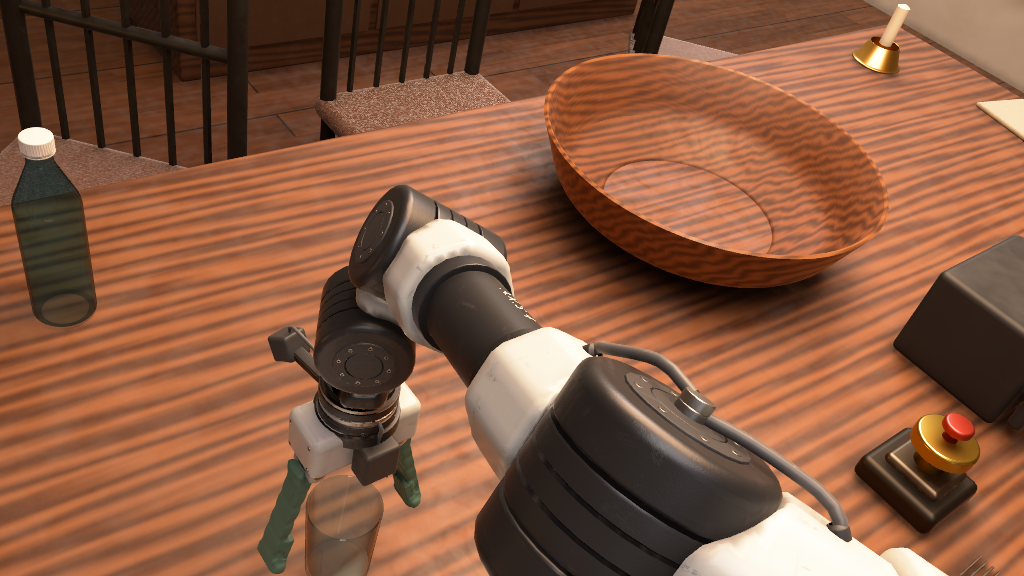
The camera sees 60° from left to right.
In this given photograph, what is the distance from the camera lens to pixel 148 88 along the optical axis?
2750 millimetres

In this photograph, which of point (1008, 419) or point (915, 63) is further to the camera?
point (915, 63)

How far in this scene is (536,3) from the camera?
11.462 ft

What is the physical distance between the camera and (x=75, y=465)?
0.900 meters

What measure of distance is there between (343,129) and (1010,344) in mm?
1357

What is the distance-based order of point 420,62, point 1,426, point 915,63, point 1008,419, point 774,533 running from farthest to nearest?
point 420,62 → point 915,63 → point 1008,419 → point 1,426 → point 774,533

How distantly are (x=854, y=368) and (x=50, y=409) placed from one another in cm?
101.7

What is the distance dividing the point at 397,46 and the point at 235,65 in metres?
1.749

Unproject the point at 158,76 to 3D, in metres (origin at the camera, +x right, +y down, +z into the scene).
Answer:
(-1.110, -0.664, 2.810)

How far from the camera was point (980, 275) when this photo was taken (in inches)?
48.05

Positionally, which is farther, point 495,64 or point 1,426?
point 495,64

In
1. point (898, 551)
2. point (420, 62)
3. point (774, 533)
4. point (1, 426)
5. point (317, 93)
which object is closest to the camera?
point (774, 533)

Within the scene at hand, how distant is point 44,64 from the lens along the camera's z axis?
8.966 ft

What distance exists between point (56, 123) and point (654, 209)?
6.239 feet

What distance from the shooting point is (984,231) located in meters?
1.611

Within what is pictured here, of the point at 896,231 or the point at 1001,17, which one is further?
the point at 1001,17

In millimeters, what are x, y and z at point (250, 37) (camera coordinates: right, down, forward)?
(-829, -794, 2835)

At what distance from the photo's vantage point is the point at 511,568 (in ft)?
1.176

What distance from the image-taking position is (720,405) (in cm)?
114.8

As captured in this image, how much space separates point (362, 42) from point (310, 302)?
7.185ft

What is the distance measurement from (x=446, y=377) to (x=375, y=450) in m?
0.390

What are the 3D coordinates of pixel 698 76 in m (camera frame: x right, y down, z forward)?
(0.327, -0.371, 1.570)

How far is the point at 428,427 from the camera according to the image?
40.40 inches
